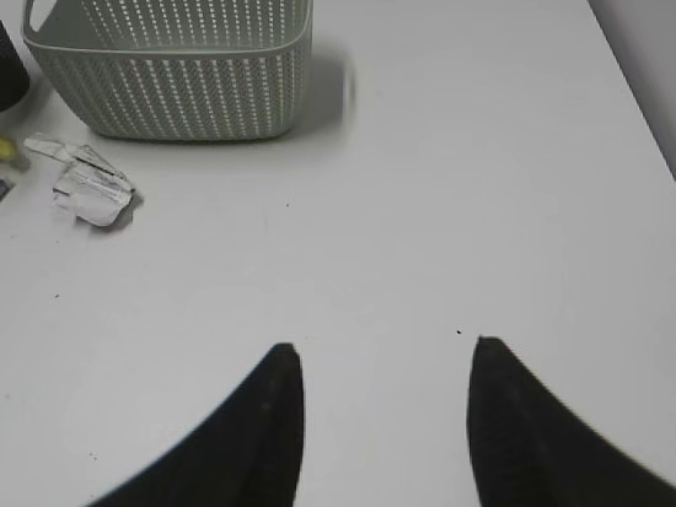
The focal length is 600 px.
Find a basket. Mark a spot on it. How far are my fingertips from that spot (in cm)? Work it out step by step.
Where the fingertips would meet: at (390, 388), depth ≈ 12.1 cm
Basket: at (149, 64), depth ≈ 42.0 cm
Forward = object depth - fingertip depth = 42.0 - 12.1 = 29.9 cm
Right of the fingertips ≈ -16.9 cm
Down from the fingertips ≈ -16.2 cm
Total distance = √(forward² + right² + down²) = √(29.9² + (-16.9)² + (-16.2)²) = 38.0 cm
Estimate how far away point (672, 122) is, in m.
0.544
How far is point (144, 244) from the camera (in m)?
0.426
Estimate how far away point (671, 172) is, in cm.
53.3
